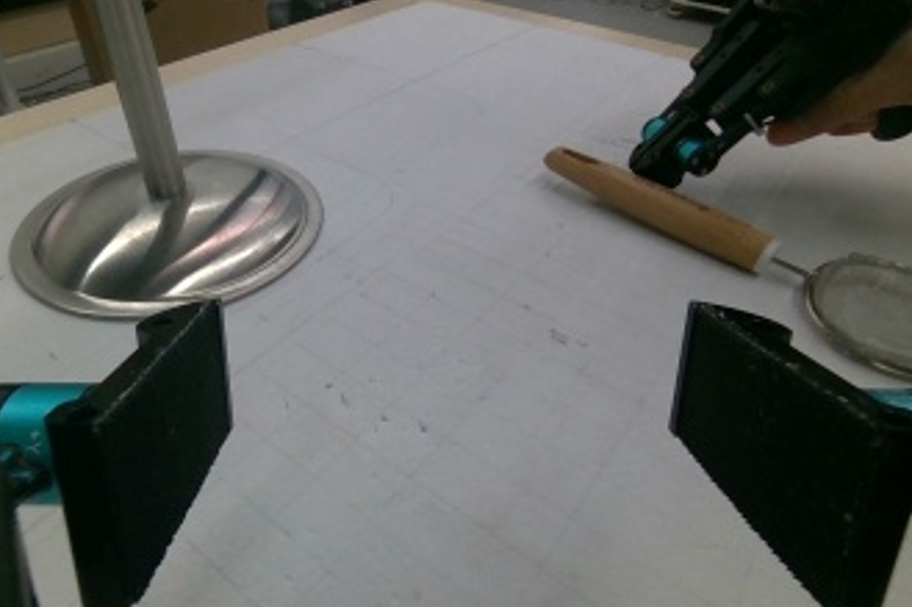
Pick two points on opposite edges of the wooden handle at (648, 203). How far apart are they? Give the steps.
True span ≈ 12.2 cm
Opposite edges: (546, 158), (769, 257)
Span in pixels = √((769 - 546)² + (257 - 158)²) = 244 px
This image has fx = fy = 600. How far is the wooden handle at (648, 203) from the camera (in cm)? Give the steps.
Depth = focal length × true span / span in pixels = 600 × 12.2 / 244 = 30.0 cm
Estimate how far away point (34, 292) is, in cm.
26.0
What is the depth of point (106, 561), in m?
0.070
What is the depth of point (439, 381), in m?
0.231
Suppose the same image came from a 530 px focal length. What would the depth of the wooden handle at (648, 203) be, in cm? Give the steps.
Depth = focal length × true span / span in pixels = 530 × 12.2 / 244 = 26.5 cm
